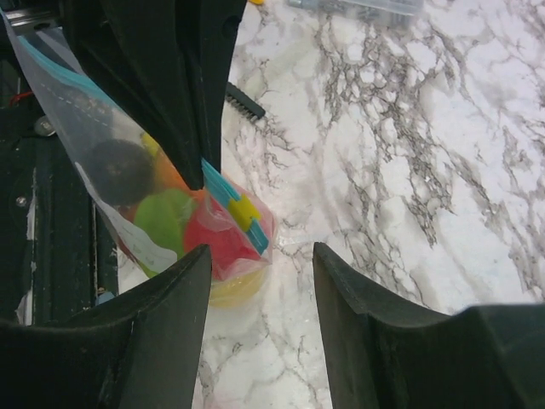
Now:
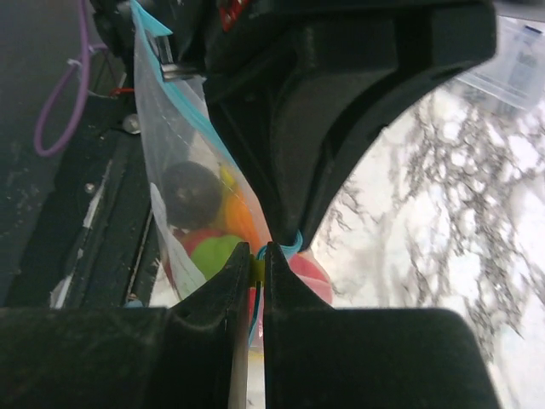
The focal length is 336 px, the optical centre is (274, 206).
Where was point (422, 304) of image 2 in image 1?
[367, 213]
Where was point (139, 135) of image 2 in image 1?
[55, 135]
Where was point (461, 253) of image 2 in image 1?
[389, 159]
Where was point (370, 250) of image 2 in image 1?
[309, 179]
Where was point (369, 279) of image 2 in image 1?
[315, 206]
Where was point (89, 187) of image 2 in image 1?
[21, 200]
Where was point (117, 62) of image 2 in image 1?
[7, 68]
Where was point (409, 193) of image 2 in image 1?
[331, 119]
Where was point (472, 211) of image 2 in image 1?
[390, 120]
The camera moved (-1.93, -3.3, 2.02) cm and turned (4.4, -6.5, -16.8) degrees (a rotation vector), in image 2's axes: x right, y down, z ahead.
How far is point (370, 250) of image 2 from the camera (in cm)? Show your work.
In image 1: (309, 179)
Lens distortion: small
Corrected for the turn = (309, 179) rotated by (-4.4, 6.5, 16.8) degrees = (350, 221)
Disparity in y = 221 - 250 = -29 px
Pixels from centre = 221 - 206 = 15 px
Depth = (focal length * move down - pixels from centre * move ahead) / disparity = (336 * (-3.3) - 15 * 2.02) / (-29) = (-1108.8 - 30.3) / (-29) = -1139.1 / (-29) = 39.3 cm
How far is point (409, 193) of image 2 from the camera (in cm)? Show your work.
In image 1: (331, 119)
Lens distortion: small
Corrected for the turn = (331, 119) rotated by (-4.4, 6.5, 16.8) degrees = (389, 169)
Disparity in y = 169 - 193 = -24 px
Pixels from centre = 169 - 206 = -37 px
Depth = (focal length * move down - pixels from centre * move ahead) / disparity = (336 * (-3.3) - (-37) * 2.02) / (-24) = (-1108.8 - (-74.74)) / (-24) = -1034.06 / (-24) = 43.1 cm
